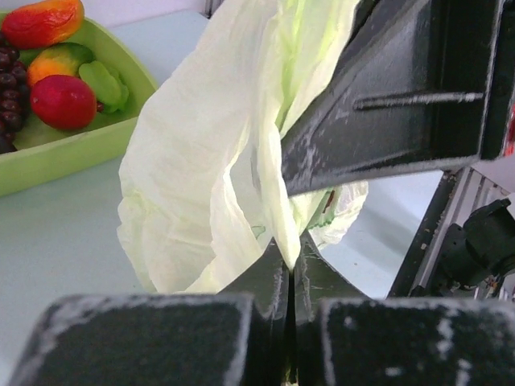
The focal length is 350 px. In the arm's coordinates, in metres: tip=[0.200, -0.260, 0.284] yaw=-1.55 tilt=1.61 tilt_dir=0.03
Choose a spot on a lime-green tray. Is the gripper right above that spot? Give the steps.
Lime-green tray: pixel (55, 153)
Where the gripper would land: (294, 237)
Error right in the image ≈ -0.223 m
Error up in the image ≈ 0.208 m
Image right, in the arm's axes = (cos(yaw), sin(yaw)) = (cos(-1.55), sin(-1.55)) = (0.021, -1.000)
Image up, in the arm's axes = (-sin(yaw), cos(yaw)) = (1.000, 0.021)
Move = error right · image right + error up · image up = -0.223 · (0.021, -1.000) + 0.208 · (1.000, 0.021) = (0.203, 0.227) m
New position = tip + move = (0.200, -0.260) + (0.203, 0.227) = (0.403, -0.033) m
Length of the move = √(0.203² + 0.227²) = 0.305 m
Lined up (within 0.02 m)? 0.305 ≥ 0.02, so no
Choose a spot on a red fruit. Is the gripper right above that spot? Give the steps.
Red fruit: pixel (61, 96)
Where the gripper would land: (294, 237)
Error right in the image ≈ -0.255 m
Error up in the image ≈ 0.302 m
Image right, in the arm's axes = (cos(yaw), sin(yaw)) = (cos(-1.55), sin(-1.55)) = (0.021, -1.000)
Image up, in the arm's axes = (-sin(yaw), cos(yaw)) = (1.000, 0.021)
Move = error right · image right + error up · image up = -0.255 · (0.021, -1.000) + 0.302 · (1.000, 0.021) = (0.297, 0.261) m
New position = tip + move = (0.200, -0.260) + (0.297, 0.261) = (0.497, 0.001) m
Length of the move = √(0.297² + 0.261²) = 0.395 m
Lined up (within 0.02 m)? 0.395 ≥ 0.02, so no
